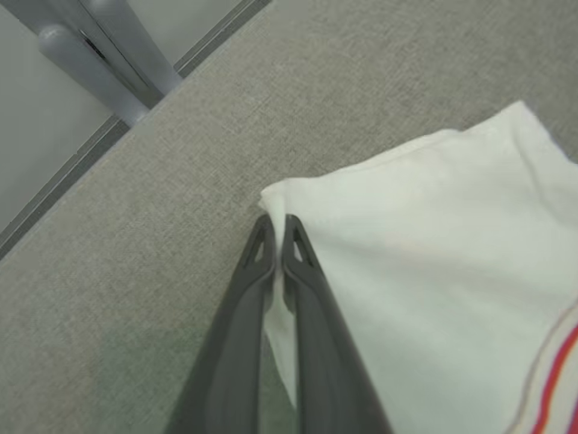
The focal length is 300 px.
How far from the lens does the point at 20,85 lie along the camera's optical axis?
29.7 centimetres

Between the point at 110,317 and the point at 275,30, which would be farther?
the point at 275,30

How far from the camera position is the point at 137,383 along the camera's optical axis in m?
0.11

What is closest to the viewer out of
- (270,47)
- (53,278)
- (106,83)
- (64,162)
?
(53,278)

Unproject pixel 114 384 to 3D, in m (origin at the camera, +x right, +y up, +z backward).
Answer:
(-0.068, -0.066, -0.111)

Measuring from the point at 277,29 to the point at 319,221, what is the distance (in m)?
0.11

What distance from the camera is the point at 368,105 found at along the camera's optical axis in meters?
0.13

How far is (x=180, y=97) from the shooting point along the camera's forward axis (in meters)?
0.15

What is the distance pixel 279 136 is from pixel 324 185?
1.23 inches

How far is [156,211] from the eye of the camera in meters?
0.13

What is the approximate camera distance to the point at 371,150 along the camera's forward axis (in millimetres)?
127

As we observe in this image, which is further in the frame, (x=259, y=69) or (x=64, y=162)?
(x=64, y=162)

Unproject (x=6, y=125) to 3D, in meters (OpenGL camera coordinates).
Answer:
(-0.335, 0.108, -0.314)

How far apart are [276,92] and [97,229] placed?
108mm

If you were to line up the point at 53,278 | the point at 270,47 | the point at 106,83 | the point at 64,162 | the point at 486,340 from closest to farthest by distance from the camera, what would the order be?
the point at 486,340 < the point at 53,278 < the point at 270,47 < the point at 106,83 < the point at 64,162

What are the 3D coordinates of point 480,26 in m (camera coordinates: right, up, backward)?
(0.092, 0.091, -0.140)

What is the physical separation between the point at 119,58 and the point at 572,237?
460 mm

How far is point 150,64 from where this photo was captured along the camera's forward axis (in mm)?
388

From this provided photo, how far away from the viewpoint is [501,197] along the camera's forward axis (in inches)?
4.69

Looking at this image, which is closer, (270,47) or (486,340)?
(486,340)

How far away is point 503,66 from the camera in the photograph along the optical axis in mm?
133

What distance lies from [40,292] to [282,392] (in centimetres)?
11.7

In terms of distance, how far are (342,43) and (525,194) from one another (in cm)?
10.6
